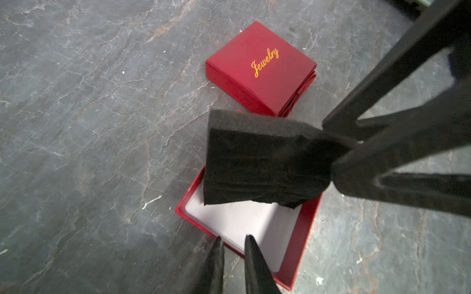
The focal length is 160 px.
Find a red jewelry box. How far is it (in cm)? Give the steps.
Position in the image: (259, 68)
Edges: (226, 45), (298, 98)
Apparent size = √((298 − 226)² + (98 − 45)²) = 89 px
Actual size ≈ 8.8 cm
Distance from the camera = focal length × actual size ÷ apparent size = 160 × 8.8 ÷ 89 = 15.8 cm
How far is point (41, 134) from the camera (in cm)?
13.3
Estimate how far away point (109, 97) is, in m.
0.15
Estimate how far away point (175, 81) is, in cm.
16.8
